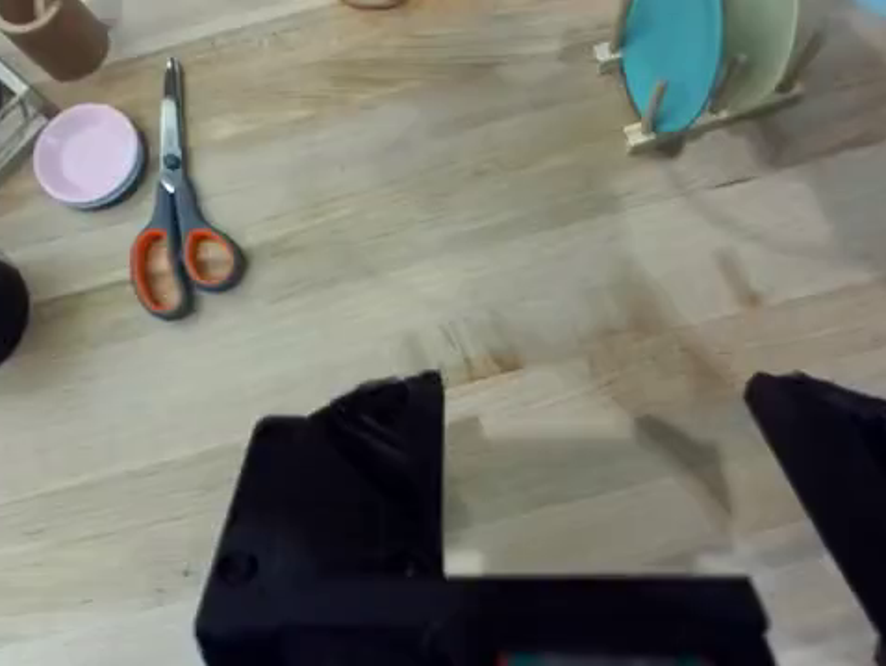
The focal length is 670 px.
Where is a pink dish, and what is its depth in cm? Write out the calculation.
Pixel: (88, 154)
Endpoints: (38, 177), (134, 129)
Apparent size = √((134 - 38)² + (177 - 129)²) = 107 px
Physical size ≈ 7.9 cm
Depth = focal length · physical size / apparent size = 670 · 7.9 / 107 = 49.5 cm
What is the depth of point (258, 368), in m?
0.471
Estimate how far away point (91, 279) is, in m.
0.496
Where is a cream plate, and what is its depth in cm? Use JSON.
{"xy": [759, 45], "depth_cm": 41.1}
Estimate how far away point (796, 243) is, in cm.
46.0
